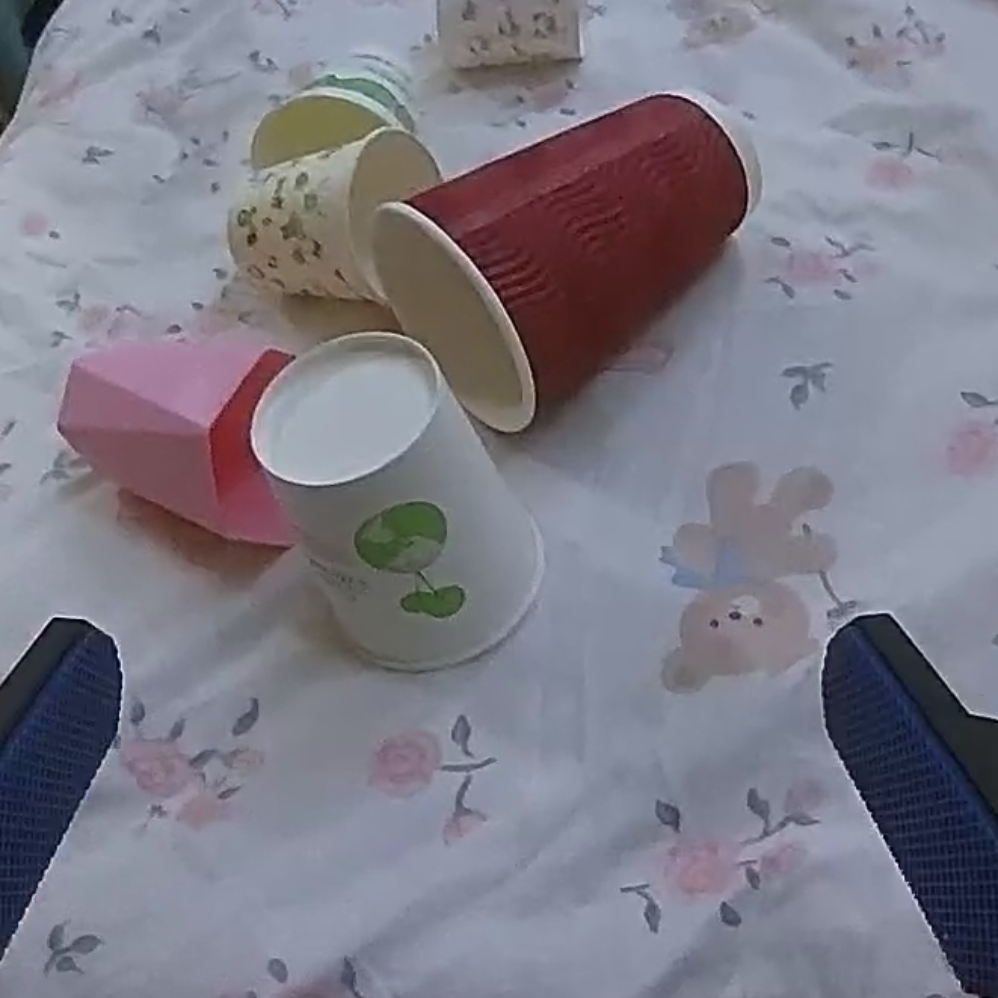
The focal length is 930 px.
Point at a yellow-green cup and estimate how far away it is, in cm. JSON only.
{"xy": [335, 115], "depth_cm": 37.5}
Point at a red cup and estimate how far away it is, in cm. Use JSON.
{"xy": [585, 258], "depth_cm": 28.9}
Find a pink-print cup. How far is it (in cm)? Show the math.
Location: (517, 9)
Opposite edges: (435, 13), (586, 13)
Span in pixels = 586 − 435 = 151 px
Actual span ≈ 7.7 cm
Depth = focal length × actual span ÷ span in pixels = 930 × 7.7 ÷ 151 = 47.4 cm
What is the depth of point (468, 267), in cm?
27.1
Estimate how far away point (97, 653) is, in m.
0.11
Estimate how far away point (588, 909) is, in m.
0.20
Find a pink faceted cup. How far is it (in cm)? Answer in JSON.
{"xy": [177, 432], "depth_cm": 28.6}
